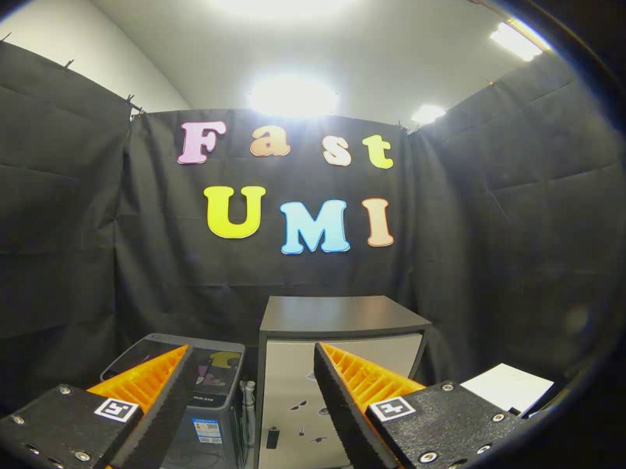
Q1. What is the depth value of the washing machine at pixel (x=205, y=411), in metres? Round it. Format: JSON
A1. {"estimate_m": 0.45}

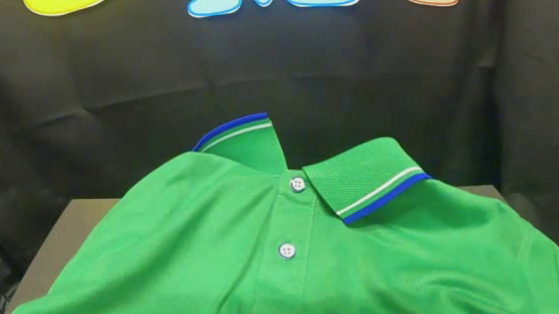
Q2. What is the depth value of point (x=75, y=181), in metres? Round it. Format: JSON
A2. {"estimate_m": 0.73}

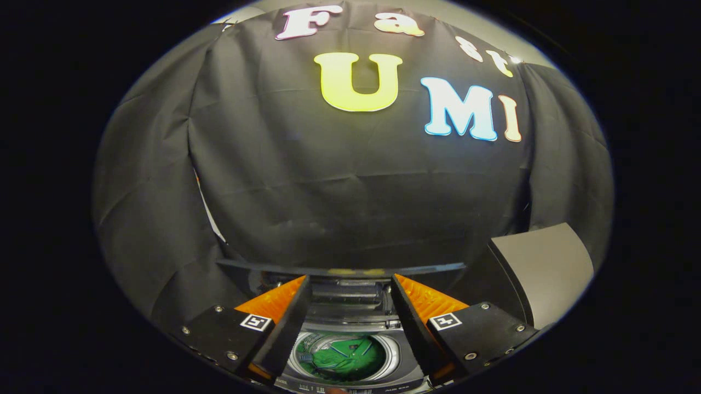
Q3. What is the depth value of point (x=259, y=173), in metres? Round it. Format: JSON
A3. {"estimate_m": 0.56}

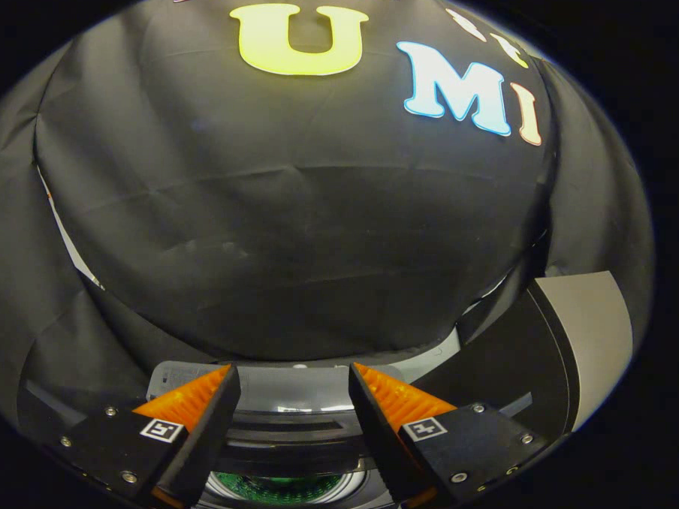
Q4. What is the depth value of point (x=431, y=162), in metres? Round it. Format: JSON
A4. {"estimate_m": 0.61}

